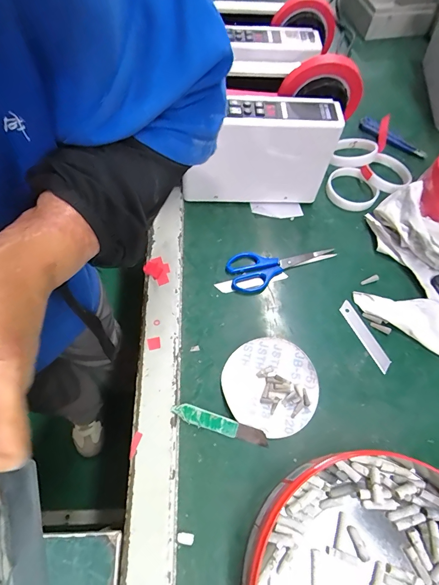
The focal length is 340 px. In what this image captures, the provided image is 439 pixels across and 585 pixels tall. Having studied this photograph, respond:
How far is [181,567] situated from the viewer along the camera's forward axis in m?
0.340

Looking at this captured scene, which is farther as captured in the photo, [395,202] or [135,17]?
[395,202]

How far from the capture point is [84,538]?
348mm

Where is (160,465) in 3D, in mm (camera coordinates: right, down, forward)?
(-64, 187, 374)

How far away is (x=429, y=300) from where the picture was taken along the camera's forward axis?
0.480m

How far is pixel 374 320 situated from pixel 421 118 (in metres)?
0.488

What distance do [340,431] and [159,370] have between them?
22.8 centimetres

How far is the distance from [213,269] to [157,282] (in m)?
0.086

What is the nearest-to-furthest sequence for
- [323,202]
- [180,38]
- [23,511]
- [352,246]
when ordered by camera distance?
[180,38], [23,511], [352,246], [323,202]

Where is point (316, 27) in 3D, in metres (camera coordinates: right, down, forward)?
(0.152, -0.417, 0.542)

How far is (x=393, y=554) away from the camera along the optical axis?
0.345 meters

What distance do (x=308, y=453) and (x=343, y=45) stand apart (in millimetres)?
881

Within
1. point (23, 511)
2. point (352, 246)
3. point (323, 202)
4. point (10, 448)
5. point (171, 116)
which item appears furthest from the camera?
point (323, 202)

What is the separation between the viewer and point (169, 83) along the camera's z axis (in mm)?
226

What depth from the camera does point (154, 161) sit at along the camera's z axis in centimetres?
24.7

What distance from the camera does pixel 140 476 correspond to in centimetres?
36.7

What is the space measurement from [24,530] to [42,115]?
349 mm

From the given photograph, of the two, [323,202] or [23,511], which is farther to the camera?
[323,202]

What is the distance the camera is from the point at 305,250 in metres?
0.528

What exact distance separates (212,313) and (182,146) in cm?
26.2

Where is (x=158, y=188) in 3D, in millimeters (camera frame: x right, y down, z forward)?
(-47, -80, 265)

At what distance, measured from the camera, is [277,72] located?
19.69 inches

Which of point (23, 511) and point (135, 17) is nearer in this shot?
point (135, 17)
